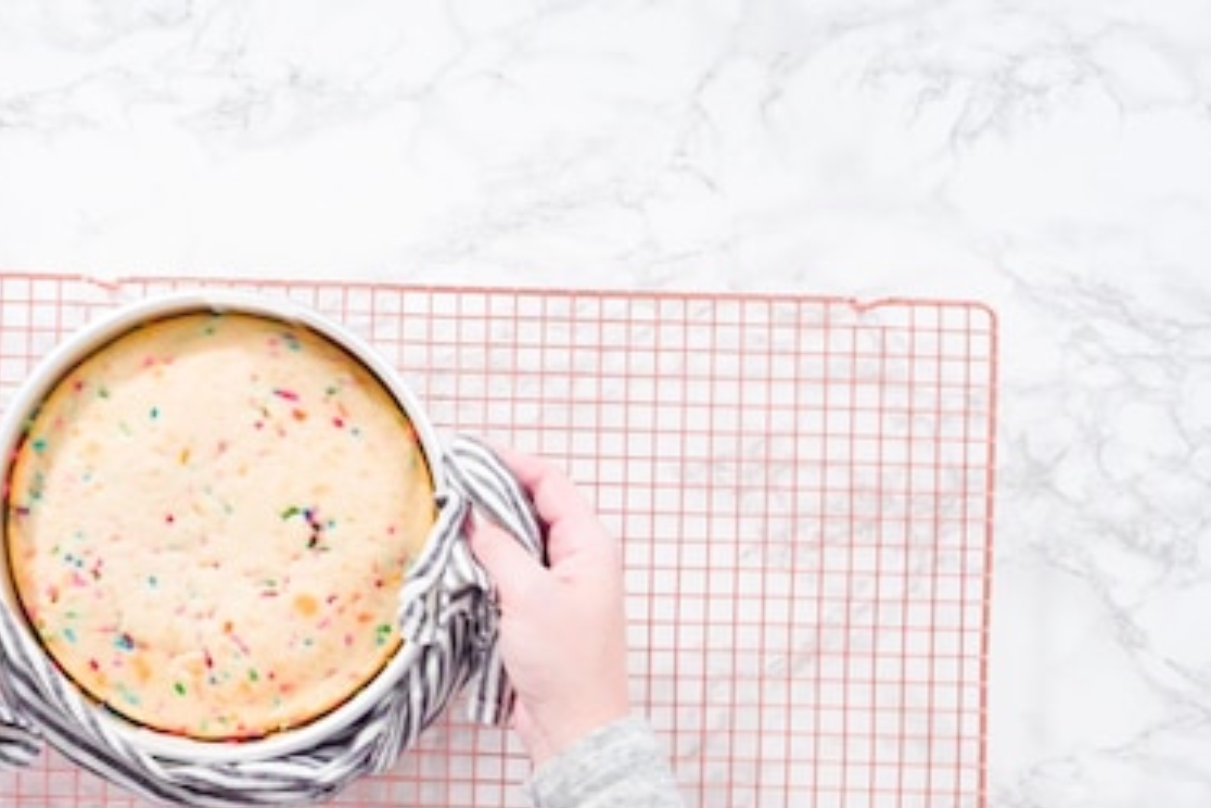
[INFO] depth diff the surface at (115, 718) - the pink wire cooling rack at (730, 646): -0.19 m.
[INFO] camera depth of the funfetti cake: 1.14 m.
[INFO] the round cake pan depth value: 1.14 m.
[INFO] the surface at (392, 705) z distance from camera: 1.15 m.
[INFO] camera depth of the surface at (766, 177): 1.34 m.
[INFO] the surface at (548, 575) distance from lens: 1.15 m.
